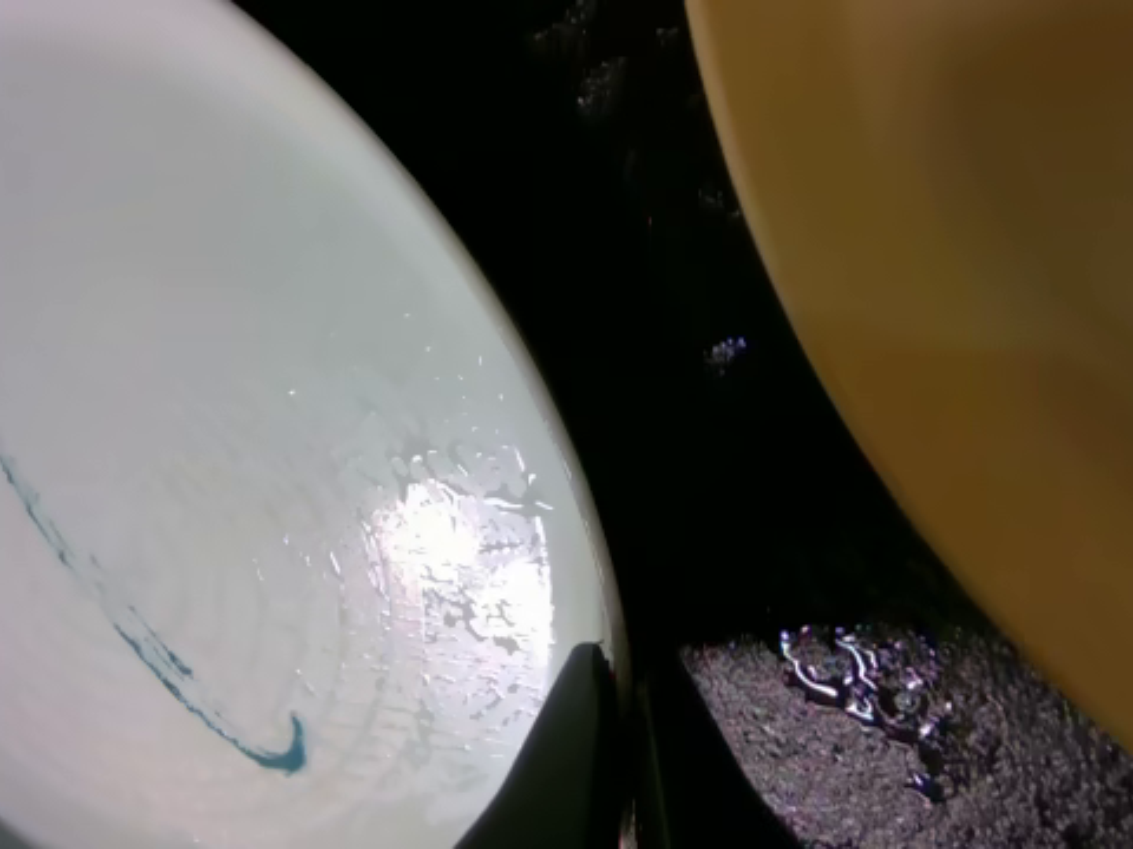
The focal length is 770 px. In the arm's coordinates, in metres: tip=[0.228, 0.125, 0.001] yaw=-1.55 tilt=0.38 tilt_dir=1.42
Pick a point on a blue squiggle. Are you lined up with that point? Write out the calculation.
Blue squiggle: at (138, 640)
Where the gripper would land: (631, 648)
Gap right in the image ~ -0.080 m
Gap up in the image ~ -0.011 m
Image right, in the arm's axes = (cos(yaw), sin(yaw)) = (cos(-1.55), sin(-1.55)) = (0.021, -1.000)
Image up, in the arm's axes = (-sin(yaw), cos(yaw)) = (1.000, 0.021)
Move = gap right * image right + gap up * image up = -0.080 * (0.021, -1.000) + (-0.011) * (1.000, 0.021) = (-0.013, 0.080) m
Target = tip + move = (0.228, 0.125) + (-0.013, 0.080) = (0.215, 0.205) m
Length of the move = sqrt((-0.013)**2 + 0.080**2) = 0.081 m
Lined up (within 0.02 m)? 0.081 >= 0.02, so no
